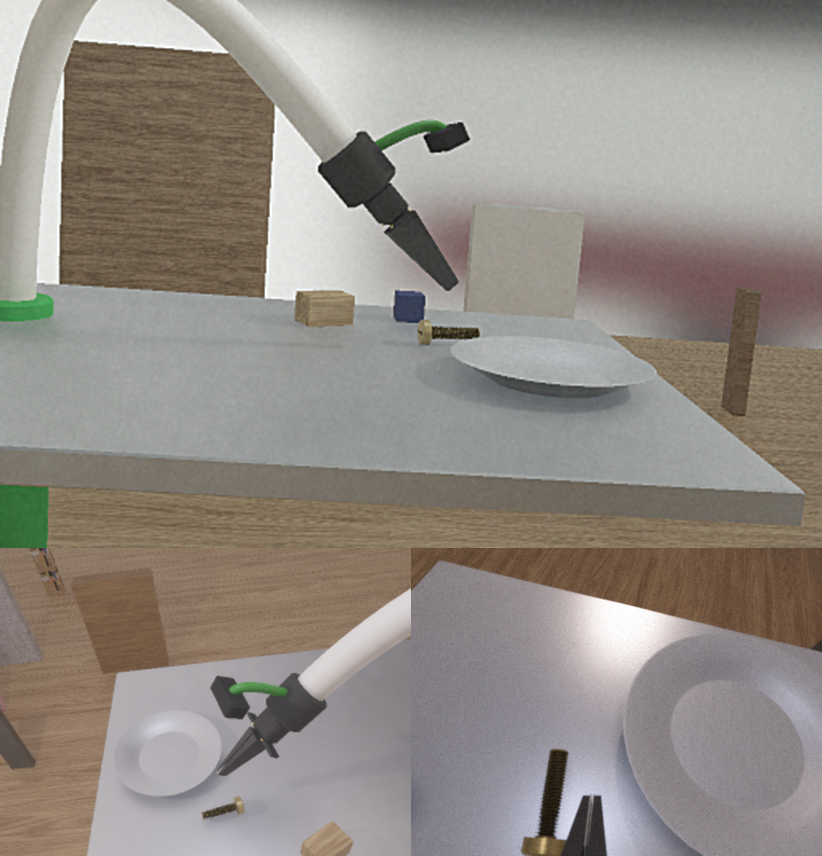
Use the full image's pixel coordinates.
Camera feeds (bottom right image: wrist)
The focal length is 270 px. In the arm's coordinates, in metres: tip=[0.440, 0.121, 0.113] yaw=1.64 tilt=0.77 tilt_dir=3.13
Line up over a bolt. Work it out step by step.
Bolt: pixel (549, 809)
Where the gripper would land, going straight down: (590, 818)
Offset right in the image ≈ -0.031 m
Offset up in the image ≈ 0.004 m
Image right, in the arm's axes = (cos(yaw), sin(yaw)) = (cos(1.64), sin(1.64)) = (-0.069, 0.998)
Image up, in the arm's axes = (-sin(yaw), cos(yaw)) = (-0.998, -0.069)
Move = offset right × image right + offset up × image up = -0.031 × (-0.069, 0.998) + 0.004 × (-0.998, -0.069) = (-0.002, -0.031) m
Target = tip + move = (0.440, 0.121) + (-0.002, -0.031) = (0.438, 0.090) m
Length of the move = √((-0.002)² + (-0.031)²) = 0.031 m
Lined up to begin with (within 0.02 m)? 0.031 ≥ 0.02, so no
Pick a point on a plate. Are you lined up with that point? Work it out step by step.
Plate: pixel (749, 750)
Where the gripper would land, going straight down: (590, 818)
Offset right in the image ≈ 0.143 m
Offset up in the image ≈ 0.057 m
Image right, in the arm's axes = (cos(yaw), sin(yaw)) = (cos(1.64), sin(1.64)) = (-0.069, 0.998)
Image up, in the arm's axes = (-sin(yaw), cos(yaw)) = (-0.998, -0.069)
Move = offset right × image right + offset up × image up = 0.143 × (-0.069, 0.998) + 0.057 × (-0.998, -0.069) = (-0.067, 0.139) m
Target = tip + move = (0.440, 0.121) + (-0.067, 0.139) = (0.373, 0.260) m
Length of the move = √((-0.067)² + 0.139²) = 0.154 m
Lined up (within 0.02 m)? 0.154 ≥ 0.02, so no
